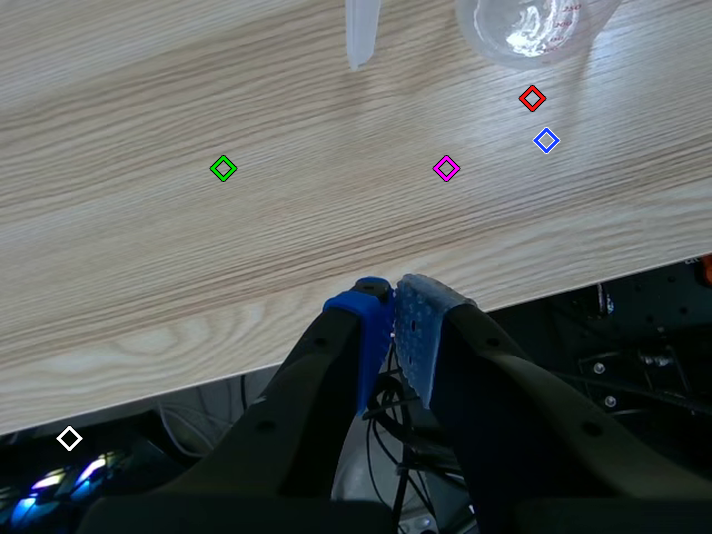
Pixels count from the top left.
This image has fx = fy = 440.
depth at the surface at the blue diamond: 22 cm.
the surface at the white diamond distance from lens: 92 cm.
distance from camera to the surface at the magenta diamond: 23 cm.
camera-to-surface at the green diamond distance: 25 cm.
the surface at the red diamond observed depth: 22 cm.
